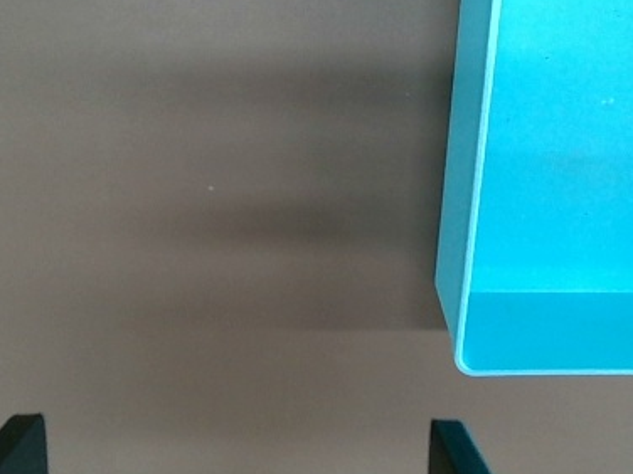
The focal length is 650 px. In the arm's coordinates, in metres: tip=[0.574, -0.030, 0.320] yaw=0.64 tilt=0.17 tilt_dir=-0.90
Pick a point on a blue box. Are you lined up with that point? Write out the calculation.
Blue box: at (632, 217)
Spot straight below the gripper: (264, 153)
Error right in the image: about 0.280 m
Error up in the image: about -0.055 m
Image right, in the arm's axes = (cos(yaw), sin(yaw)) = (cos(0.64), sin(0.64)) = (0.802, 0.597)
Image up, in the arm's axes = (-sin(yaw), cos(yaw)) = (-0.597, 0.802)
Move = error right * image right + error up * image up = 0.280 * (0.802, 0.597) + (-0.055) * (-0.597, 0.802) = (0.257, 0.123) m
New position = tip + move = (0.574, -0.030) + (0.257, 0.123) = (0.831, 0.093) m
Distance to move = sqrt(0.257^2 + 0.123^2) = 0.285 m
Lined up (within 0.02 m)? 0.285 >= 0.02, so no
